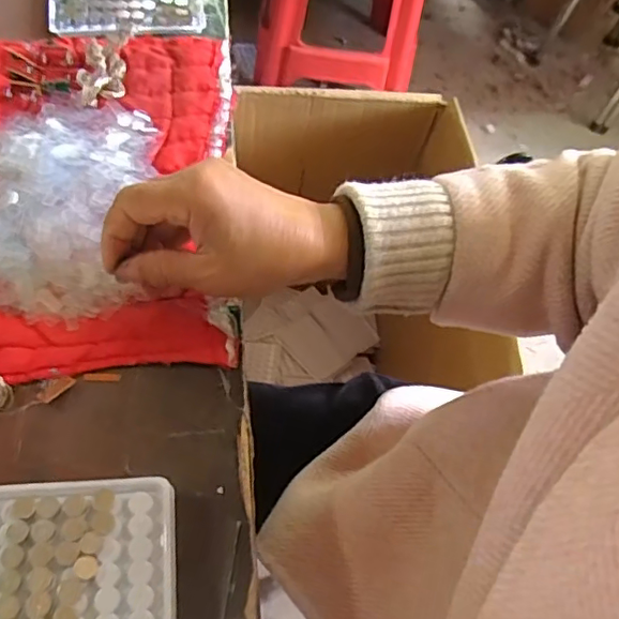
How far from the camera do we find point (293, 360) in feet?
3.581

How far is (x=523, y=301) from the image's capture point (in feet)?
1.224

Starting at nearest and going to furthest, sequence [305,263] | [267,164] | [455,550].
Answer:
[305,263], [455,550], [267,164]

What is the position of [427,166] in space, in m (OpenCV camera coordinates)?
(0.179, -0.216, 0.980)

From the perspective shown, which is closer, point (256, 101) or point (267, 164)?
point (256, 101)

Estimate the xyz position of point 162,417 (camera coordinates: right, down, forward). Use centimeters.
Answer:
(-8.7, 6.4, 34.7)

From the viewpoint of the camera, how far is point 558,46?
196.8 centimetres

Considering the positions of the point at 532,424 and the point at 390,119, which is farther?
the point at 390,119

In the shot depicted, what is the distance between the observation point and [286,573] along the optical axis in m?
0.381

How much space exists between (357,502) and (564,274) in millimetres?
188

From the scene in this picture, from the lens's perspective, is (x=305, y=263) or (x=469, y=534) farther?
(x=469, y=534)

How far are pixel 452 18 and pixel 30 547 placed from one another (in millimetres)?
2040

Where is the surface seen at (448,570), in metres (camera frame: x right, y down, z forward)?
(0.085, 0.162, 0.369)

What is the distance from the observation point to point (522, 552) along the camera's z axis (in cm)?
21.2

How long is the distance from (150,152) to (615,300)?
33.5 cm

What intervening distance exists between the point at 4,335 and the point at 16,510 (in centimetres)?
11.3

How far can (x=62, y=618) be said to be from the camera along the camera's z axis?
261 millimetres

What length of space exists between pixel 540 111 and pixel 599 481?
169.5cm

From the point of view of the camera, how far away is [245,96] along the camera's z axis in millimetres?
850

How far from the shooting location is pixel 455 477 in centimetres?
39.1

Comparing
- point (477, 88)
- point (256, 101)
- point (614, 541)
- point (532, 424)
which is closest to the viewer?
point (614, 541)

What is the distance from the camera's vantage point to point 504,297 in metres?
0.372

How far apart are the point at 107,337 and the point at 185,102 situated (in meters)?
0.218
